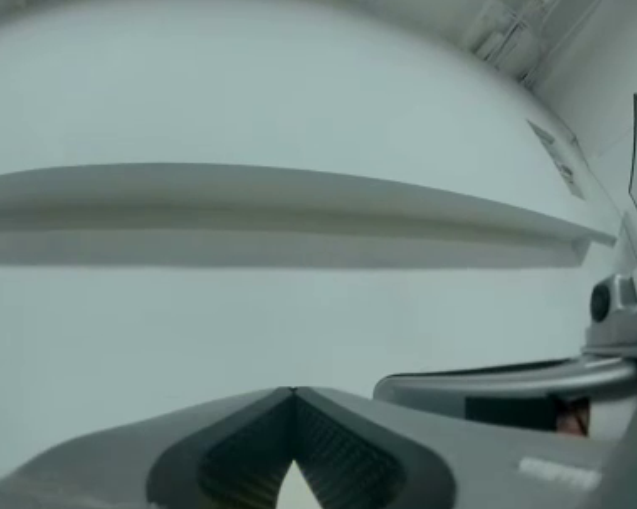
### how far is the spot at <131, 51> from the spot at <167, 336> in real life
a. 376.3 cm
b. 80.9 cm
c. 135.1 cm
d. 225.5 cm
b

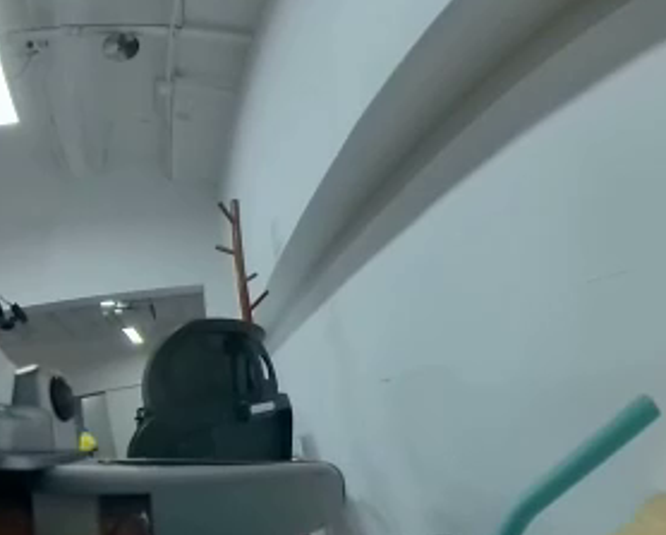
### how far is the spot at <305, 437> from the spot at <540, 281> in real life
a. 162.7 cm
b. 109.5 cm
a

